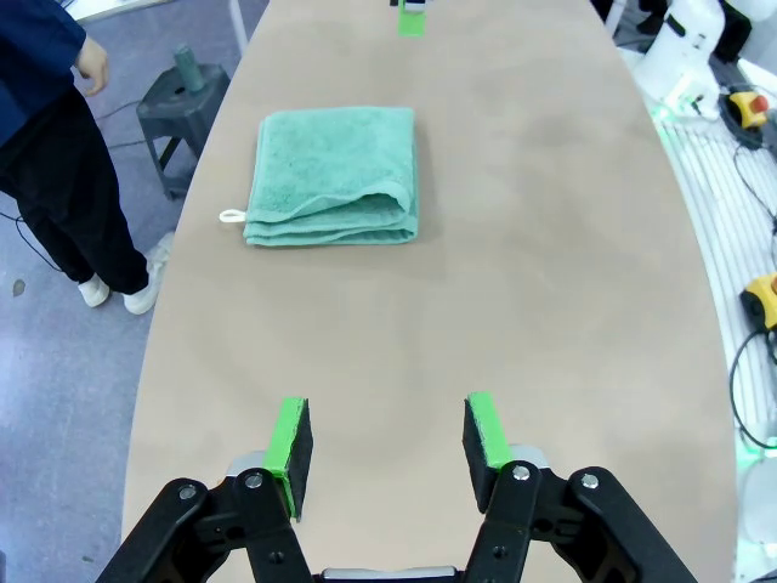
Report the depth value at the stool at pixel column 183, row 102. In inches, please.
Answer:
45.7 in
Width of the towel at pixel column 334, row 179 greater than 9 in? Return a boolean.
Answer:
false
What distance separates the towel at pixel column 334, row 179 from the camera in inches?
Answer:
17.3 in
